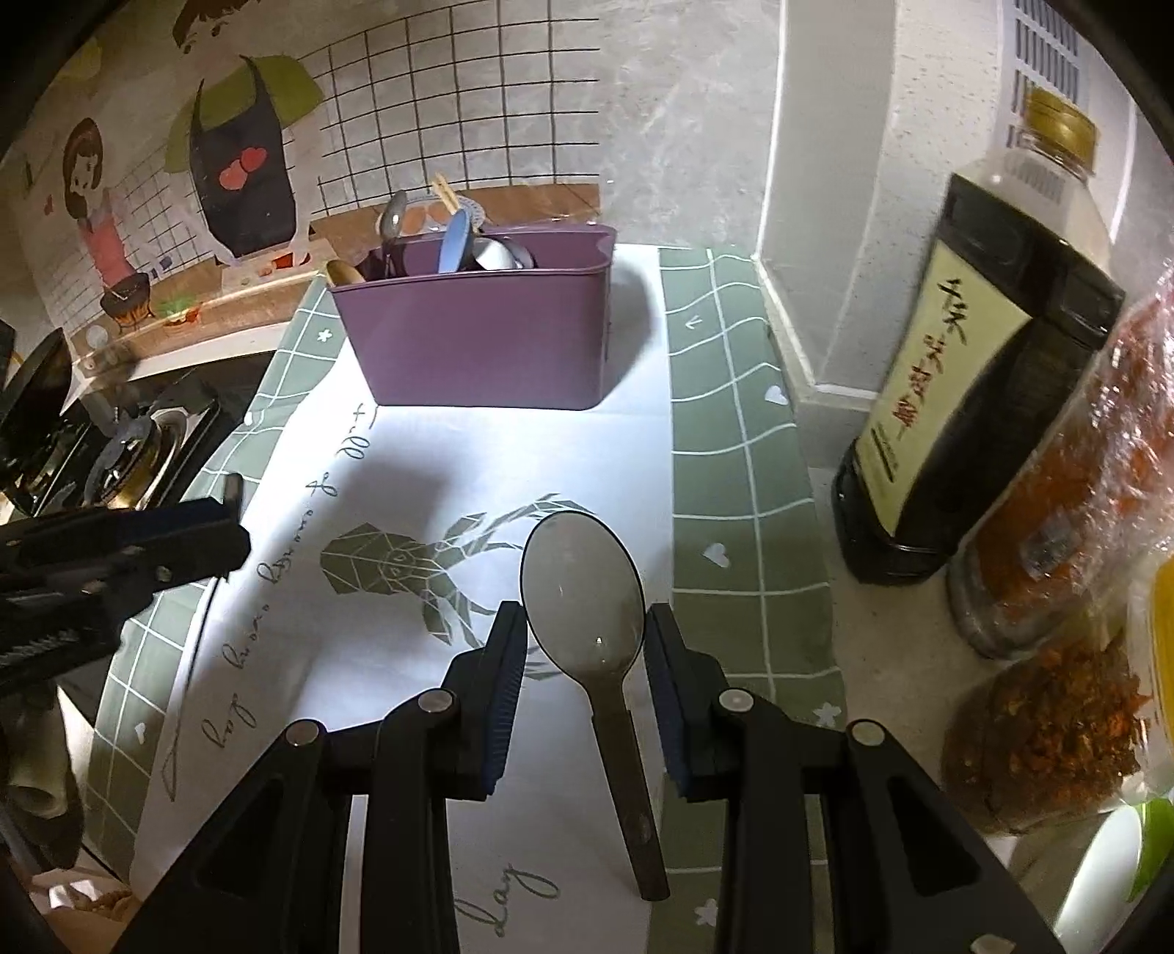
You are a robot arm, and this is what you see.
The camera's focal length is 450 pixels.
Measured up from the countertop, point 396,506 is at 0.0 centimeters.
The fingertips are 8.3 centimeters off the countertop.
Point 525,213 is 8.8 centimeters above the countertop.
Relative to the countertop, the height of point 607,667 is 8.2 centimeters.
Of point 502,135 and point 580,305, point 580,305 is lower.
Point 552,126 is 17.3 centimeters above the countertop.
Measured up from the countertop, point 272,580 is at 0.0 centimeters.
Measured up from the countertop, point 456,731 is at 12.5 centimeters.
